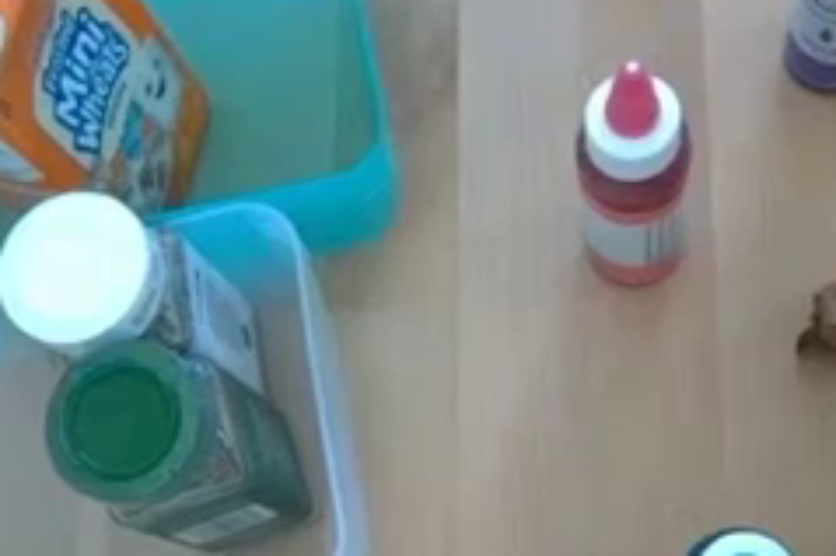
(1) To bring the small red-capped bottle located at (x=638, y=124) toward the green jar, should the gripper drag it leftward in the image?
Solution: yes
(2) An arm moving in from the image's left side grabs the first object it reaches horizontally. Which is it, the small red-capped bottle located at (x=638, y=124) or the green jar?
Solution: the green jar
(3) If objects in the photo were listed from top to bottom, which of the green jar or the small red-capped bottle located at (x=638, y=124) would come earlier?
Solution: the small red-capped bottle
